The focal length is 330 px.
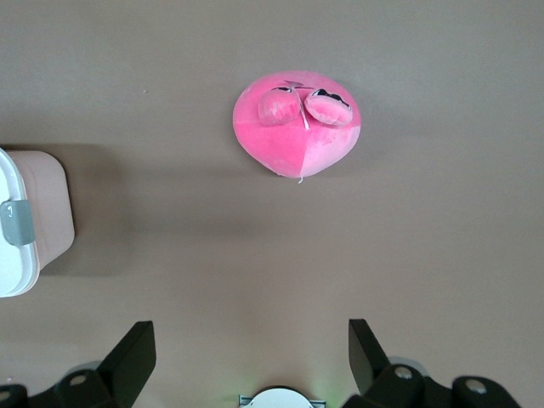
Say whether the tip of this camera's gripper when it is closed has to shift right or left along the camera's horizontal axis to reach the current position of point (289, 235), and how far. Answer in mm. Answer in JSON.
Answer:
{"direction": "right", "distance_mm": 39}

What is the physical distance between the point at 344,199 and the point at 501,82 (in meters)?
0.309

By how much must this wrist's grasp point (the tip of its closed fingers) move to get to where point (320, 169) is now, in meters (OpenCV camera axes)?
(0.076, -0.110, 0.303)

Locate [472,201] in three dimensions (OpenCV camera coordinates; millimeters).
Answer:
(346, -7, 569)

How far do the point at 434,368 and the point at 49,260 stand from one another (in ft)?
2.459

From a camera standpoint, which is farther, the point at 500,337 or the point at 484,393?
the point at 500,337

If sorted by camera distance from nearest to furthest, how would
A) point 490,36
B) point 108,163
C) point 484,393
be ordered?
point 484,393 < point 490,36 < point 108,163

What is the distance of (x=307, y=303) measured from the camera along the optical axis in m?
0.641

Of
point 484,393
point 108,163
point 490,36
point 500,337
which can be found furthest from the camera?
point 500,337

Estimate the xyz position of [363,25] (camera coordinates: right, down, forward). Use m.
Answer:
(0.140, -0.282, 0.511)

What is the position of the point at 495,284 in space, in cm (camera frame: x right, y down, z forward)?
(41.3, 14.7, 60.6)

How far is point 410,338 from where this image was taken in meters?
0.646

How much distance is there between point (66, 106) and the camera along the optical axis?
0.572m

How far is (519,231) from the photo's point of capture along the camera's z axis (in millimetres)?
578

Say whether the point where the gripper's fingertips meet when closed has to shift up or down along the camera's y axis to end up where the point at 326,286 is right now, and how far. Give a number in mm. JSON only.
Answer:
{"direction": "down", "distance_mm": 95}

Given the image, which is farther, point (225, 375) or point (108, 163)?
point (225, 375)

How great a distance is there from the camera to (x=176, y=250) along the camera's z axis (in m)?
0.629

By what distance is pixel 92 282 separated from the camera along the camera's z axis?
658 mm

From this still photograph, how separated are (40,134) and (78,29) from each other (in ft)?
0.647

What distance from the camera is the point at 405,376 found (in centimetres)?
10.1

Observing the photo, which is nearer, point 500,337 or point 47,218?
point 47,218

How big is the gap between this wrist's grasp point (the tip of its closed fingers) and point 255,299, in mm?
498

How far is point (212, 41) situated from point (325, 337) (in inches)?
22.98

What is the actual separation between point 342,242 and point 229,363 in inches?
13.96

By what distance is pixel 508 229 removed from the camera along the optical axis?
57.8 centimetres

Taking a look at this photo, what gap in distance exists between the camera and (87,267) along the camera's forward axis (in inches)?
25.61

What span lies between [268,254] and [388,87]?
35.7cm
